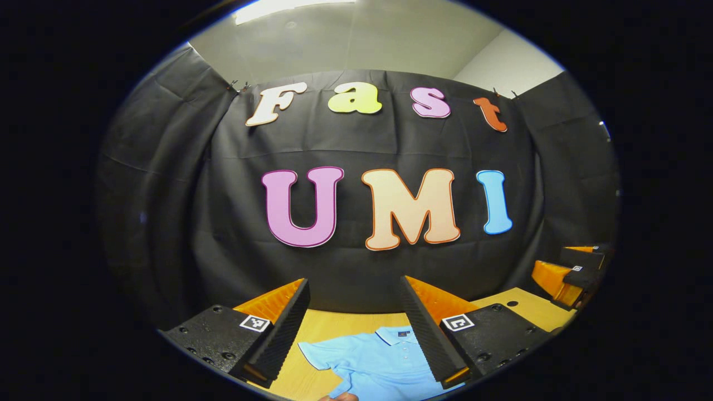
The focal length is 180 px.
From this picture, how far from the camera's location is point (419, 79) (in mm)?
665

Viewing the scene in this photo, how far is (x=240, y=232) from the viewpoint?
568 mm

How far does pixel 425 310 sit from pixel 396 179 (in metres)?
0.515

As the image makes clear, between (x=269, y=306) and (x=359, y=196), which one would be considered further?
(x=359, y=196)

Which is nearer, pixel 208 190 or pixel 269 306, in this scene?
pixel 269 306

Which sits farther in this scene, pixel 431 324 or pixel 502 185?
pixel 502 185

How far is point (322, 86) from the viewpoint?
67.6 centimetres

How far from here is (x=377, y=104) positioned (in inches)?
24.87

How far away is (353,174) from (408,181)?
0.602 feet

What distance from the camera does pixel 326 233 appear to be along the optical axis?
546 mm

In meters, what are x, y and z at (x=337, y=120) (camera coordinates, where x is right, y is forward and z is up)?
(-0.074, 0.626, 0.369)

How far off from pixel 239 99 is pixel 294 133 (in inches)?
23.00

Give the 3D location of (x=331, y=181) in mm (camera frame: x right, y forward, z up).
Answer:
(-80, 561, 81)

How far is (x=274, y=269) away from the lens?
556 mm

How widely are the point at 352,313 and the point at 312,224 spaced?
0.408 m

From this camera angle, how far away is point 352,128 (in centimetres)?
61.2

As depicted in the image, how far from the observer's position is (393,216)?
0.543 metres
